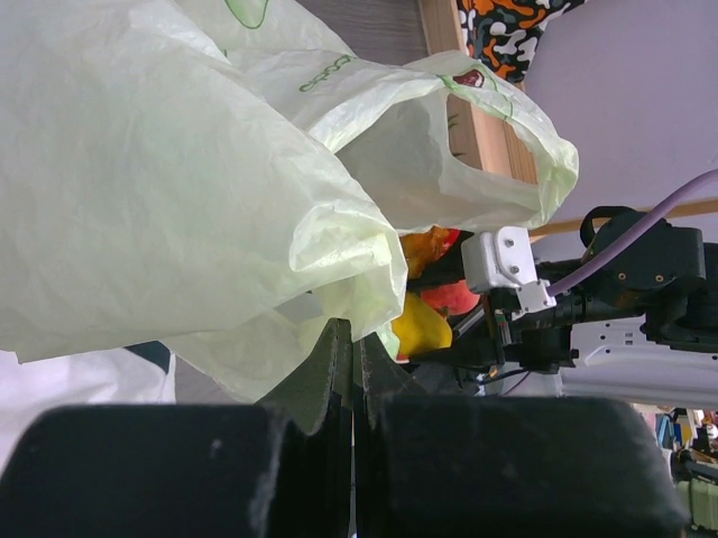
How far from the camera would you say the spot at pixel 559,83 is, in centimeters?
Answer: Roughly 79.5 cm.
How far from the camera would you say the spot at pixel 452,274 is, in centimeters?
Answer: Roughly 42.3 cm.
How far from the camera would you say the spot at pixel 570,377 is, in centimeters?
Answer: Roughly 95.5 cm.
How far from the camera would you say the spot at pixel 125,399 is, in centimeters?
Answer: Roughly 29.1 cm.
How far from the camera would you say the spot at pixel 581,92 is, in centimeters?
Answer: Roughly 77.6 cm.
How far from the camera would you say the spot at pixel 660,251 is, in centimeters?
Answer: Roughly 29.9 cm.
